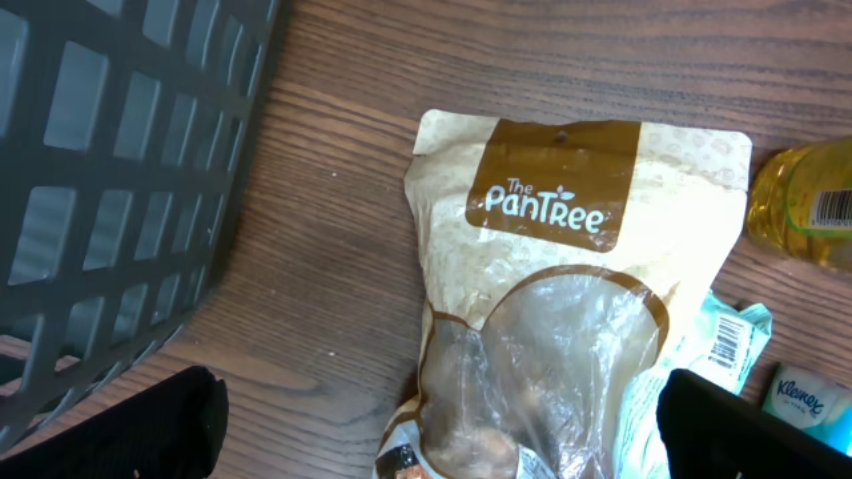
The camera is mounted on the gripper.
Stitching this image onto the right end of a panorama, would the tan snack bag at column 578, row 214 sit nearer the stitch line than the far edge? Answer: no
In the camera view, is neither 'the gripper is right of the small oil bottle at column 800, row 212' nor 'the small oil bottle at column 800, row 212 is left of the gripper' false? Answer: no
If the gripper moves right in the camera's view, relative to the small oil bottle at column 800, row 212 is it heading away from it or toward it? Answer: toward it
